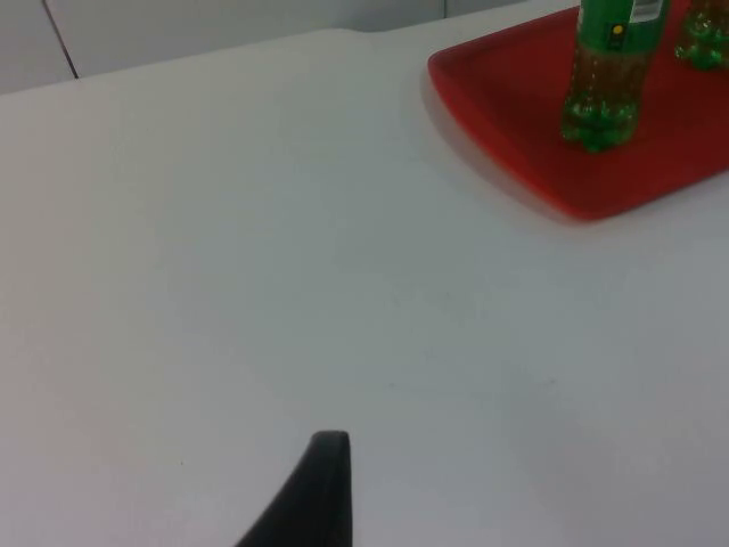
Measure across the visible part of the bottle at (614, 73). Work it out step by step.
Actual span ≈ 5.2 cm
Edge pixels: (573, 66), (643, 78)
Span in pixels = √((643 − 573)² + (78 − 66)²) = 71 px
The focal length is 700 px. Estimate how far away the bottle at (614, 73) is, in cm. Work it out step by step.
Distance = focal length × actual span / span in pixels = 700 × 5.2 / 71 = 51.3 cm
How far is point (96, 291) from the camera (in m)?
0.52
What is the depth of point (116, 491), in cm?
41.6
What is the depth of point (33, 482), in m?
0.42
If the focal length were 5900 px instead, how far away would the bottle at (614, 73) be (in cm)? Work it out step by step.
Distance = focal length × actual span / span in pixels = 5900 × 5.2 / 71 = 432.1 cm
